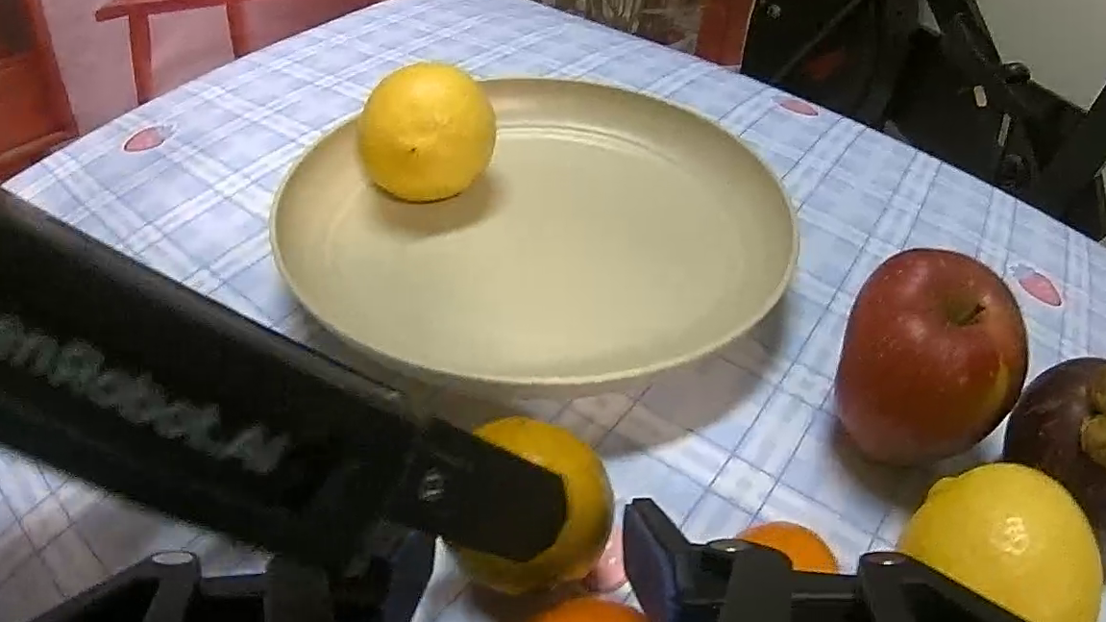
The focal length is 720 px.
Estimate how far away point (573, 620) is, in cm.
13.8
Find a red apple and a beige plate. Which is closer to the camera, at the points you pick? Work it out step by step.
Red apple: at (937, 353), depth ≈ 16.7 cm
Beige plate: at (622, 236), depth ≈ 26.9 cm
Compare the depths: 16.7 < 26.9
Closer to the camera: red apple
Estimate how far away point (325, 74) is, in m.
0.386
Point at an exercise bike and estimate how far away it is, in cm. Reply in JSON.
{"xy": [867, 19], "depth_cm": 93.9}
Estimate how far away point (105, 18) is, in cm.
66.6
